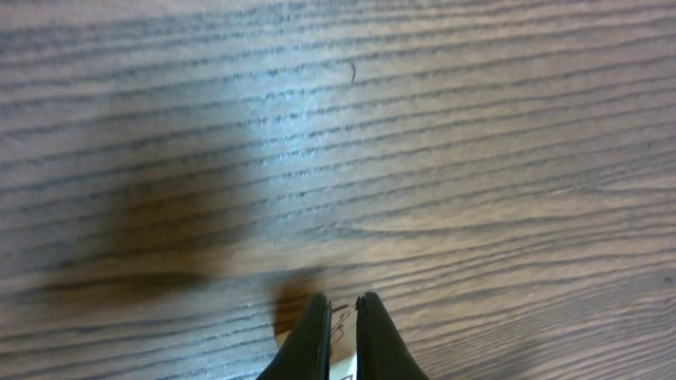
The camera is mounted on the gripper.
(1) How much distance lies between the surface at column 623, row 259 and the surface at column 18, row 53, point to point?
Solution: They're about 27.1 cm apart.
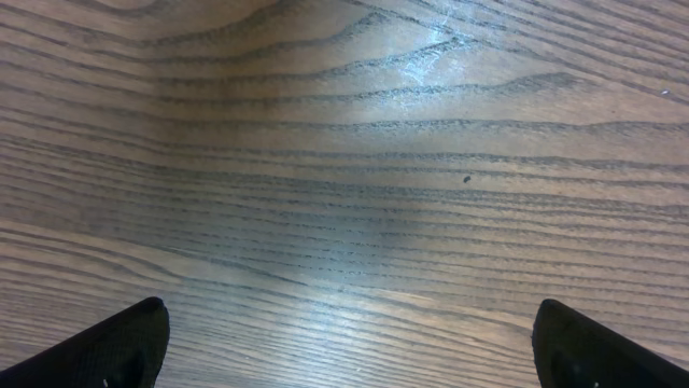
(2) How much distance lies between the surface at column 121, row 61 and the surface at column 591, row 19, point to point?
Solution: They're about 18.4 cm apart.
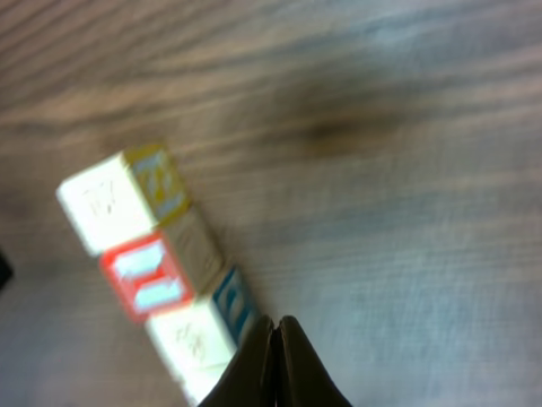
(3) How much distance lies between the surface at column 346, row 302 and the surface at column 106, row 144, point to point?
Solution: They're about 12.4 cm apart.
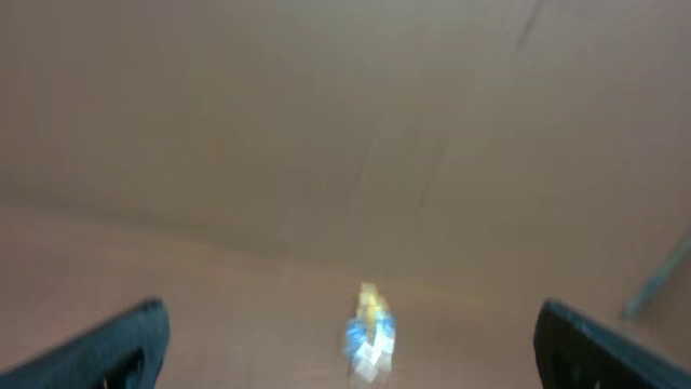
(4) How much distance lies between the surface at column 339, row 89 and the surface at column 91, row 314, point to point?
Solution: They're about 50.3 cm apart.
